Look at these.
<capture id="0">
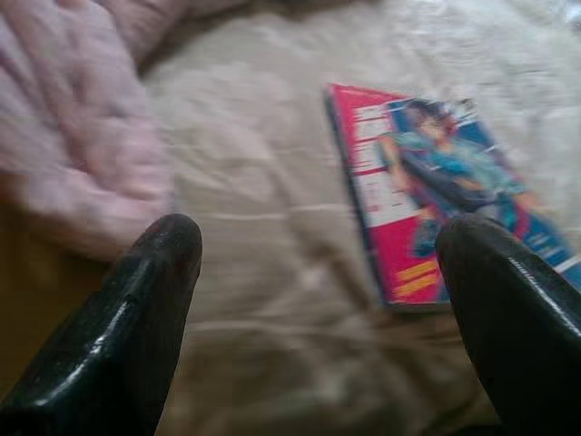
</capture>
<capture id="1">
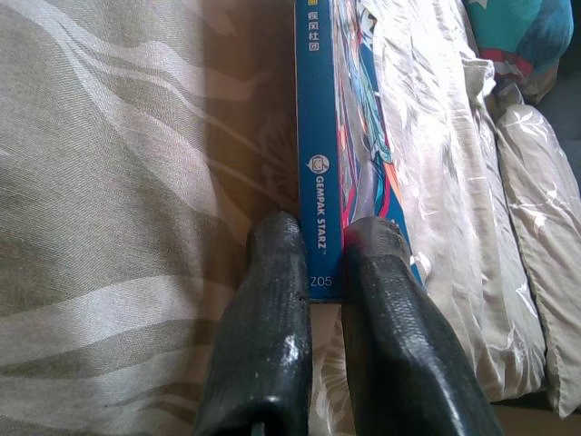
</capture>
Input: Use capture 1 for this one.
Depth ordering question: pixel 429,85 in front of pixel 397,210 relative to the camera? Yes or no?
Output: no
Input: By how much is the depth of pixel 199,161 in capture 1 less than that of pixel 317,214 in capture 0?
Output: 13.1 cm
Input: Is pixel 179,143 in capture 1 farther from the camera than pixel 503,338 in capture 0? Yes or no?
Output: yes
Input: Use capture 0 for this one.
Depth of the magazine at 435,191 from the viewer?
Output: approx. 27.1 cm
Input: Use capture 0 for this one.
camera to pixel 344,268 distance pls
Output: approx. 21.9 cm
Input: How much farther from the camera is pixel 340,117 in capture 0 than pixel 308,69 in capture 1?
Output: 18.5 cm
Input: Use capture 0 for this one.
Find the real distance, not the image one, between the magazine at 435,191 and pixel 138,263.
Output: approx. 24.5 cm
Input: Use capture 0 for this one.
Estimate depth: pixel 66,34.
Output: approx. 20.3 cm
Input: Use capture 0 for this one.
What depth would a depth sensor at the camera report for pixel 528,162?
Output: approx. 35.0 cm
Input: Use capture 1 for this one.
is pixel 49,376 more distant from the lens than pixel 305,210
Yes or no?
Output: no
